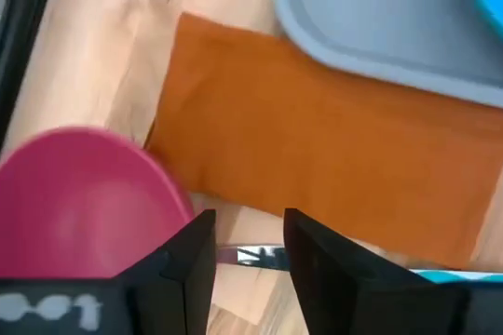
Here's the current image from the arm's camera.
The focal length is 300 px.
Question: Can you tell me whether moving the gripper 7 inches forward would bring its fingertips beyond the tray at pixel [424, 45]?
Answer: Yes.

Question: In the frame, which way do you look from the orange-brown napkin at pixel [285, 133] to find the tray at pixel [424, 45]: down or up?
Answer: Up.

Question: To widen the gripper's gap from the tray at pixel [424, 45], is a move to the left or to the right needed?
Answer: Left.

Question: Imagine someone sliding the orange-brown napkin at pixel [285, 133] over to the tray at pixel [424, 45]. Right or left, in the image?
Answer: Right.

